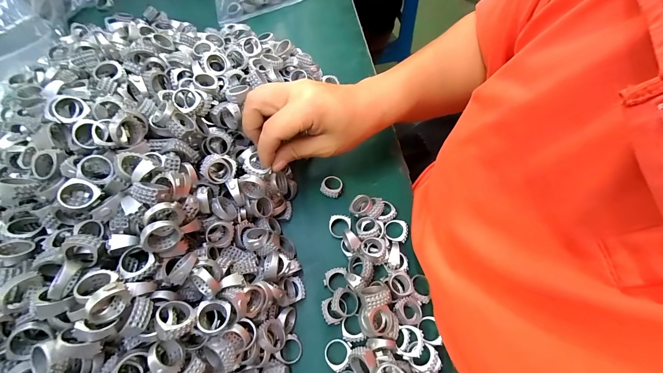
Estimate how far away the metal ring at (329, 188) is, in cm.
32.2
